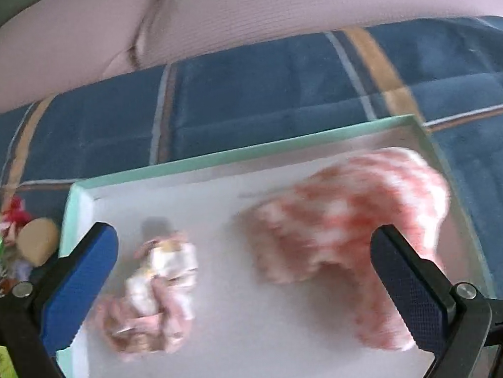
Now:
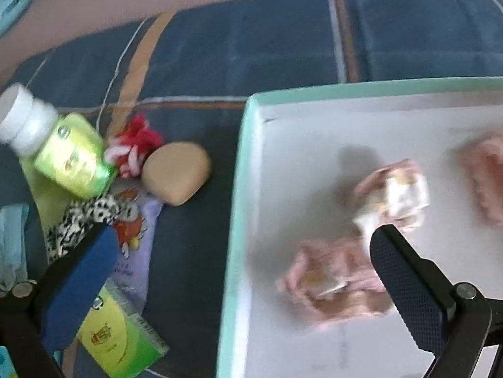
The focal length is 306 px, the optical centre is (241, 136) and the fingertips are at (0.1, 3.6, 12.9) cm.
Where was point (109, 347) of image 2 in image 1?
[4, 368]
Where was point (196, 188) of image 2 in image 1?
[49, 254]
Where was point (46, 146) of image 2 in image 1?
out of view
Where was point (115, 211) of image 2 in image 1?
[2, 271]
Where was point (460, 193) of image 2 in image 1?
[241, 254]
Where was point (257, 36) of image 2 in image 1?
[102, 121]
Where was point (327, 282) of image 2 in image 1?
[118, 325]
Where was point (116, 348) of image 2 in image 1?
[8, 369]
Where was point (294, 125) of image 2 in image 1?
[113, 202]
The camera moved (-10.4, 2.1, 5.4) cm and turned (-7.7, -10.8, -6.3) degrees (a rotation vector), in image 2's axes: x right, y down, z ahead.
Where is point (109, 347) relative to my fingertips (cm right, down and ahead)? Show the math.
In image 1: (4, 368)
Lens distortion: too large to triangulate
Depth by eye ≈ 14.1 cm
Right of the camera ≈ -8.1 cm
Down from the camera ≈ 13.0 cm
From the fingertips = (right, down, depth) - fingertips = (-8.1, 13.0, 14.1) - (0.1, 3.6, 12.9) = (-8.2, 9.4, 1.2) cm
Between the fingers? no
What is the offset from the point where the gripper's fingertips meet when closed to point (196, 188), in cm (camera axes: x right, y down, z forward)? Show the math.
In image 1: (49, 254)
Lens distortion: too large to triangulate
Depth by eye ≈ 20.2 cm
Right of the camera = (x - centre x) × depth / focal length = (196 - 241) × 20.2 / 306 = -3.0 cm
Down from the camera = (y - centre y) × depth / focal length = (188 - 136) × 20.2 / 306 = 3.4 cm
From the fingertips = (right, down, depth) - fingertips = (-3.0, 3.4, 20.2) - (0.1, 3.6, 12.9) = (-3.1, -0.2, 7.3) cm
Between the fingers? no
